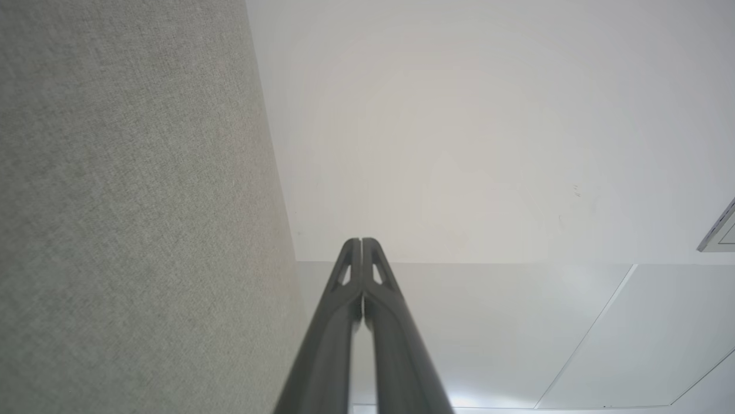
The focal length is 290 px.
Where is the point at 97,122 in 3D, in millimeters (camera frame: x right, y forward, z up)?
(-128, 129, 40)

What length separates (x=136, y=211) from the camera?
154mm

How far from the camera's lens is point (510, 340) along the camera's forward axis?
90.1 centimetres

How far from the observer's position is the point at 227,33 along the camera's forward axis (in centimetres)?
24.6

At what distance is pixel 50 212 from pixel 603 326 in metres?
1.152

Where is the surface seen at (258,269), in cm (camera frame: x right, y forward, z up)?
(-12.2, 32.5, -7.0)

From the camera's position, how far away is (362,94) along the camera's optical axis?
1.810ft

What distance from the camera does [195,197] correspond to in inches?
8.03

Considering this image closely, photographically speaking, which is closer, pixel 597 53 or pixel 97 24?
pixel 97 24

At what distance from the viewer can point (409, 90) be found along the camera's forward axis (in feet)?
1.758

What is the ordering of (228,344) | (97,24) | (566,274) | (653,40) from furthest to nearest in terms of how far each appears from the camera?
(566,274)
(653,40)
(228,344)
(97,24)

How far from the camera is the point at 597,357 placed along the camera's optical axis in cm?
91.7

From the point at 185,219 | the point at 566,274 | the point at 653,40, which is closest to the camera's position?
the point at 185,219

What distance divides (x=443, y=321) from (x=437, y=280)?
0.169m

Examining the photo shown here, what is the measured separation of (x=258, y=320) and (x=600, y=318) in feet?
3.132

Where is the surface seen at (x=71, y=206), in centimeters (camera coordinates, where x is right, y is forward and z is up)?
(-13.0, 12.0, 0.0)

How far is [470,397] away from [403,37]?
4.003 feet

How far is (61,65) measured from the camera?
0.362 ft

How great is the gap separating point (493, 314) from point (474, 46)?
719mm

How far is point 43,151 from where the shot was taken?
107 millimetres

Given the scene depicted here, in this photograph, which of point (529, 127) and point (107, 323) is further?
point (529, 127)
